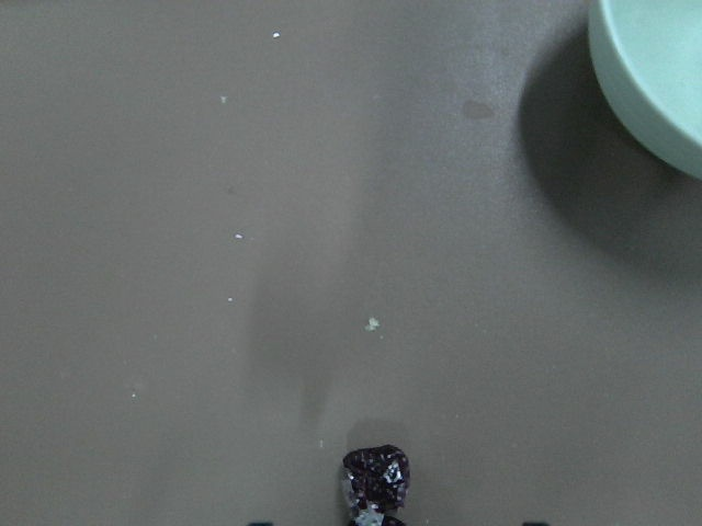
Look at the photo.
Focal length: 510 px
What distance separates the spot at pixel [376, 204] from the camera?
roughly 215 mm
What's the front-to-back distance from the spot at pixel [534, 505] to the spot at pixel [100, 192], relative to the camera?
roughly 37 mm
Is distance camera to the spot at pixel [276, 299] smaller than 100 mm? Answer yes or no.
no
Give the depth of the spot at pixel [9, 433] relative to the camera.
roughly 220 mm
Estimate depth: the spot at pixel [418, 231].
roughly 212 mm
